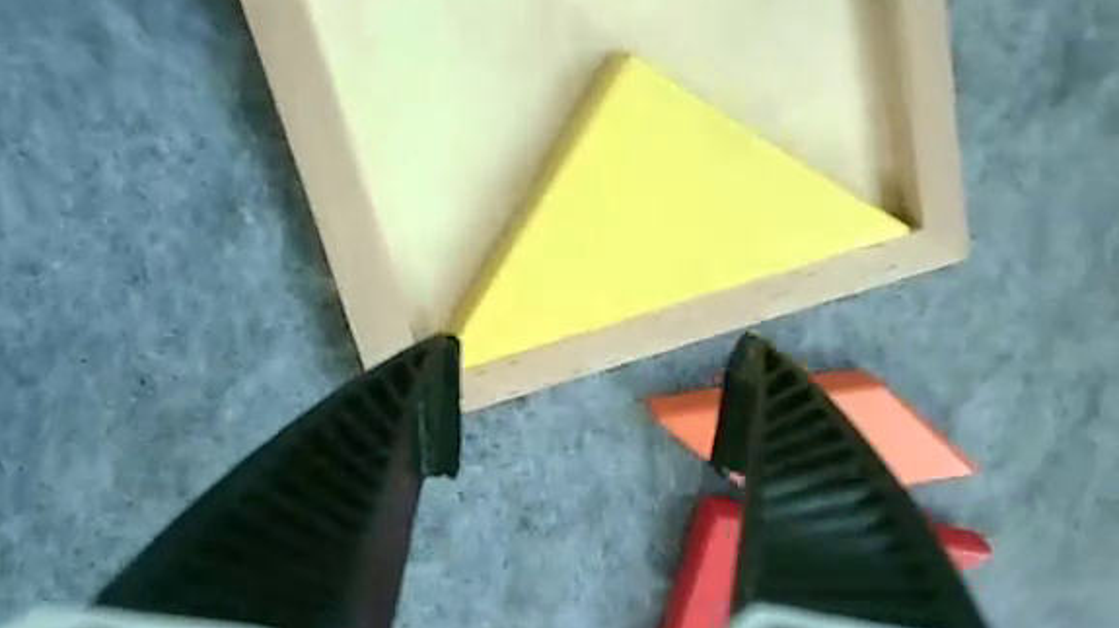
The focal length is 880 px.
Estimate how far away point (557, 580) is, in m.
0.190
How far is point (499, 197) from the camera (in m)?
0.165
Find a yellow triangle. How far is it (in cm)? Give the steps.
Position in the image: (662, 205)
Endpoints: (614, 59), (686, 297)
Size in pixels = sqrt((686 - 614)^2 + (297 - 59)^2) = 249 px
Actual size ≈ 4.8 cm
Depth = focal length * actual size / size in pixels = 880 * 4.8 / 249 = 17.0 cm
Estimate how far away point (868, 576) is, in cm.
8.2
